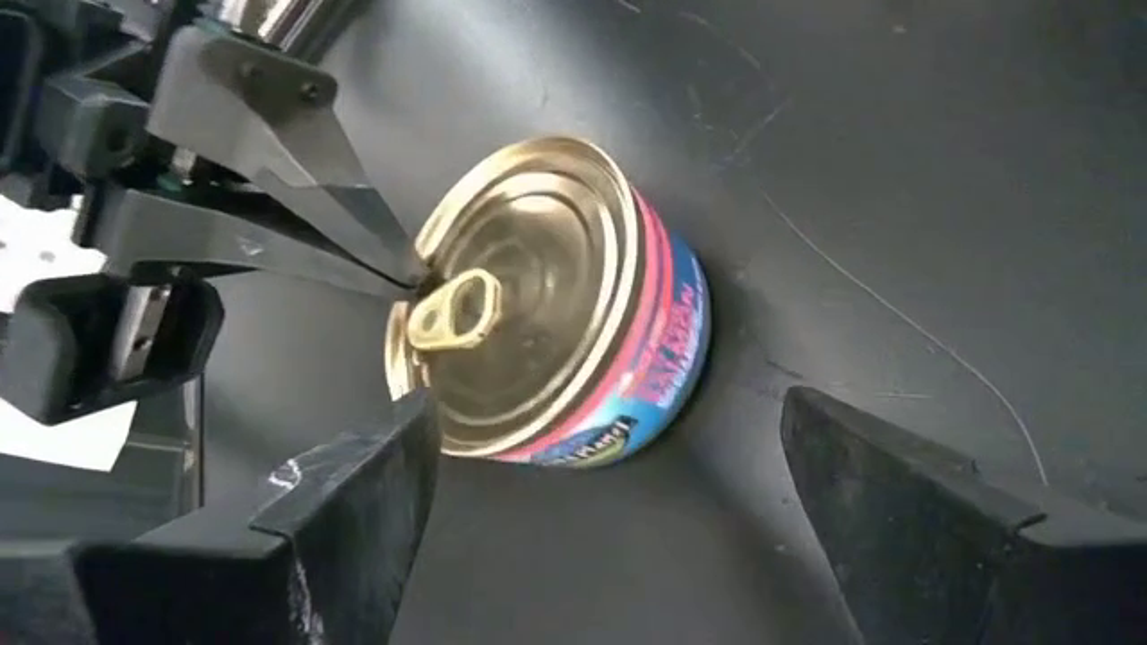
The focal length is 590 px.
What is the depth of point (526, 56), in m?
0.264
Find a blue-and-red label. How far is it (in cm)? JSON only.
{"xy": [635, 402], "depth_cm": 13.6}
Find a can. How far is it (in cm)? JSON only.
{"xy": [563, 382], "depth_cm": 13.0}
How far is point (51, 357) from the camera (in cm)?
17.1
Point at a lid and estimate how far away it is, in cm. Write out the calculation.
Position in the image: (531, 223)
Endpoints: (509, 447), (536, 140)
Apparent size = √((536 - 509)² + (447 - 140)²) = 308 px
Physical size ≈ 8.0 cm
Depth = focal length · physical size / apparent size = 590 · 8.0 / 308 = 15.3 cm
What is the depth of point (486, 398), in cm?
14.3
